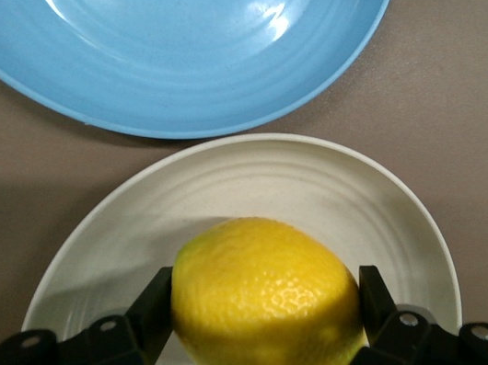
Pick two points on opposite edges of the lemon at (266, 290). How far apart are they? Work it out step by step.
True span ~ 7.0 cm
Edges: (172, 290), (357, 290)
Apparent span = 357 - 172 = 185 px
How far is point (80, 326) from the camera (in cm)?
17.0
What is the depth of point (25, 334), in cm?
10.0
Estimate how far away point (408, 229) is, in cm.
19.4
